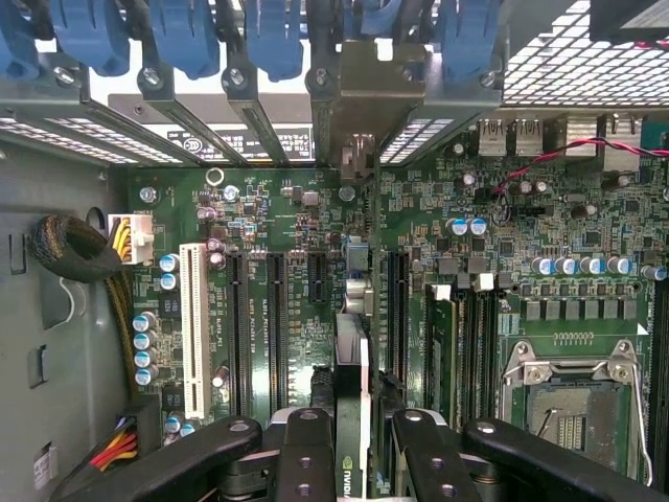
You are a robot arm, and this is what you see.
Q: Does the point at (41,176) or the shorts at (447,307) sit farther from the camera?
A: I don't see the shorts anywhere in the frame.
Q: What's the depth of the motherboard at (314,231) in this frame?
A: 0.210 meters.
